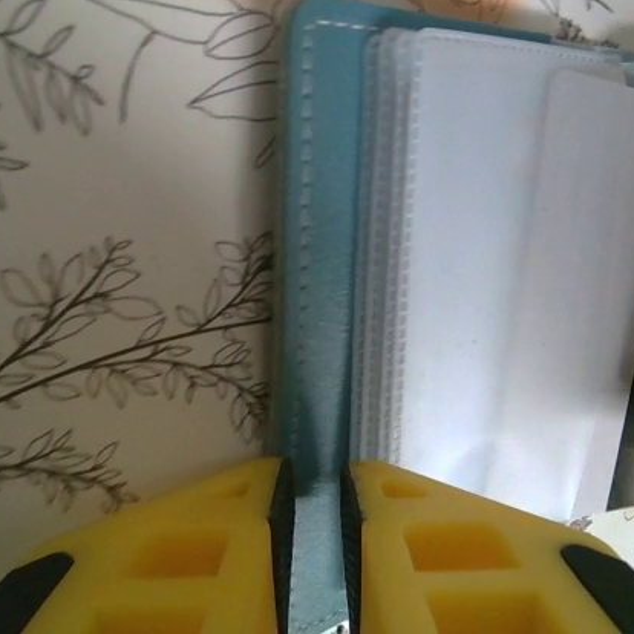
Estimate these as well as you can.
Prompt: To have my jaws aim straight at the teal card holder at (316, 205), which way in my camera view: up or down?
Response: Up

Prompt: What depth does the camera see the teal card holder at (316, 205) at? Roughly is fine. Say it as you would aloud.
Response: Eighty-six millimetres

